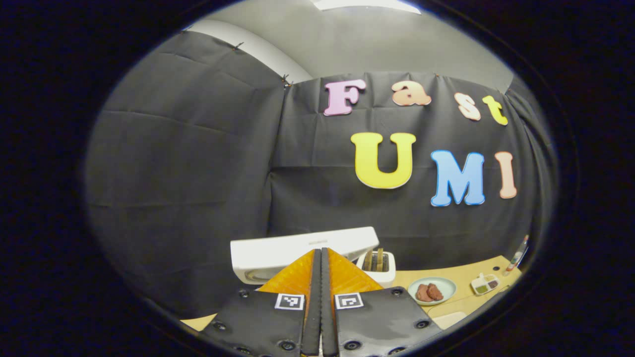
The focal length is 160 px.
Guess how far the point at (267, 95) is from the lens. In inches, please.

Somewhere near 39.5 inches.

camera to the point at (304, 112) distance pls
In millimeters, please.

It's roughly 1061 millimeters from the lens.

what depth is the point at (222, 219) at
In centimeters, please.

The point at (222, 219) sits about 71.7 centimeters away.

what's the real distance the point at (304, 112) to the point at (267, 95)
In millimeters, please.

About 341 millimeters apart.

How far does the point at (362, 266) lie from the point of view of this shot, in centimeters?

The camera is 46.1 centimeters from the point at (362, 266).

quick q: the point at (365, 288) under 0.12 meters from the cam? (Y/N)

Y

